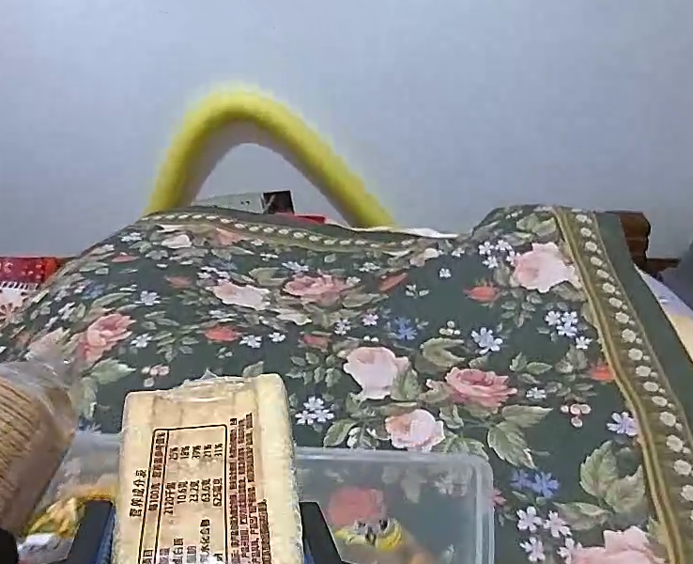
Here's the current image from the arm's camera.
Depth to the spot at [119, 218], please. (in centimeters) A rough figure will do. 145
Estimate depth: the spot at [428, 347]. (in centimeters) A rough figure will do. 40
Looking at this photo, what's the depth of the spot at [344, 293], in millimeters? 519
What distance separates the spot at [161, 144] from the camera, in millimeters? 1344
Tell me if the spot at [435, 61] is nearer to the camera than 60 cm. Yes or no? no
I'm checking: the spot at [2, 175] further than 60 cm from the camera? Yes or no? yes
